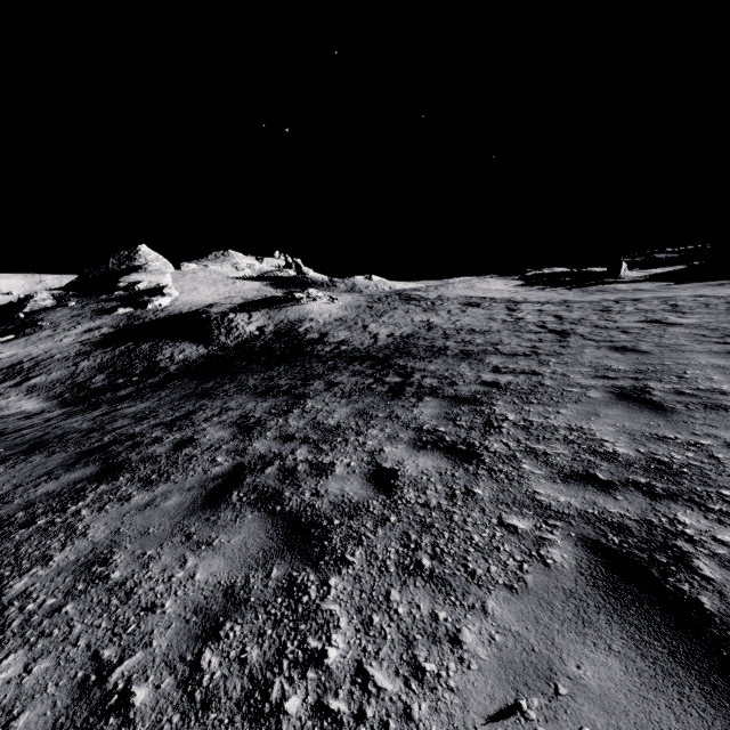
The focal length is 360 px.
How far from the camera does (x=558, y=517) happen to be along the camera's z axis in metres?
2.98

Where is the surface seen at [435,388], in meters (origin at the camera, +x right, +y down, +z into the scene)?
(1.45, 0.48, 7.55)

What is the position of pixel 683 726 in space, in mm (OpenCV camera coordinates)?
(1339, 1516, 1533)

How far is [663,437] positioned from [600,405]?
49.8 inches

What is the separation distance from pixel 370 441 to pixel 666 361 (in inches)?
258

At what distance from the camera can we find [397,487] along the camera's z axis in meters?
3.78

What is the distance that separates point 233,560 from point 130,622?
73 centimetres

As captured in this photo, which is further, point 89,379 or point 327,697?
point 89,379

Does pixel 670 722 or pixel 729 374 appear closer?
pixel 670 722

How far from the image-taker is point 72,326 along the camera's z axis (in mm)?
41156

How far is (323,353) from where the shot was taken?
16.6 meters

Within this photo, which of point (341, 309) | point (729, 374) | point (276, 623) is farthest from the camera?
point (341, 309)

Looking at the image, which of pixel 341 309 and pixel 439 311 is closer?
pixel 439 311

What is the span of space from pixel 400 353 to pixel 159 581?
35.7 ft

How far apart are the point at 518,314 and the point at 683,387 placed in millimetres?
15201

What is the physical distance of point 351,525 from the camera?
3.24 m

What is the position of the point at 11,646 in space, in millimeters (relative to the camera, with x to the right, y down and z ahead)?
(-2331, 1857, 2410)

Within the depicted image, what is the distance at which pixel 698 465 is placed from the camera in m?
3.48

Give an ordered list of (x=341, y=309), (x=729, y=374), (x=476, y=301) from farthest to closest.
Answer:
(x=341, y=309), (x=476, y=301), (x=729, y=374)

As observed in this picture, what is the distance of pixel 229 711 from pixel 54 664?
129 centimetres

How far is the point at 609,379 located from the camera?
6621 mm

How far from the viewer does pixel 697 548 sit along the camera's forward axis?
248cm

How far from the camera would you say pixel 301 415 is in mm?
7070
